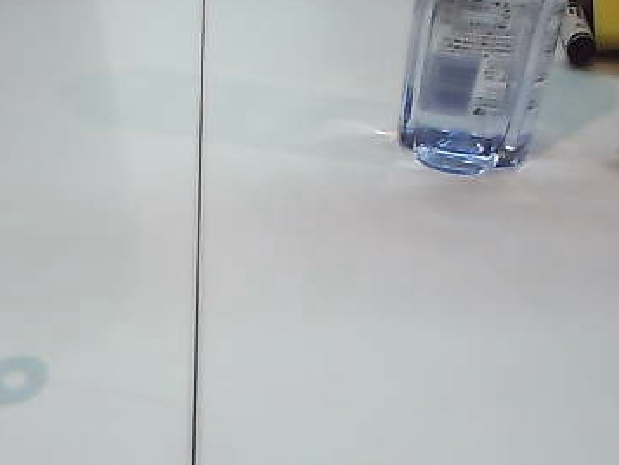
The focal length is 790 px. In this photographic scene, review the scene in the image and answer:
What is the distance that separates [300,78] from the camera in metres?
0.448

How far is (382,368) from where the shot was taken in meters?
0.275

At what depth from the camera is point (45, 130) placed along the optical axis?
391 millimetres

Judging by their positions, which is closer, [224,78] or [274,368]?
[274,368]

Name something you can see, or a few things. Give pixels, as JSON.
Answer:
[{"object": "clear water bottle", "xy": [488, 13]}]

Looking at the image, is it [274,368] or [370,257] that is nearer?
[274,368]

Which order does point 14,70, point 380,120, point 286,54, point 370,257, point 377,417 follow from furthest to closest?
point 286,54, point 14,70, point 380,120, point 370,257, point 377,417

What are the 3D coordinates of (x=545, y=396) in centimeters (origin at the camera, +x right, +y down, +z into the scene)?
(7.7, 5.4, 26.9)

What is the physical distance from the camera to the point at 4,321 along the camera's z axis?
281mm

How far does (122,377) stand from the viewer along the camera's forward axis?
26.3 centimetres

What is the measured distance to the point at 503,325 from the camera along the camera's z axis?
0.969ft

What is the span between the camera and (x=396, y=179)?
1.214 ft

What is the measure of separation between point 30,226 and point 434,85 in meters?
0.190

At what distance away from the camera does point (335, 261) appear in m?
0.320

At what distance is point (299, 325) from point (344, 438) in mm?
52

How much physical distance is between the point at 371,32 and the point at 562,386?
29.2 centimetres

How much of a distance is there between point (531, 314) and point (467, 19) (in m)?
0.127

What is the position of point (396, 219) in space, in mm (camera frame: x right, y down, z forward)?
(37, -6, 345)
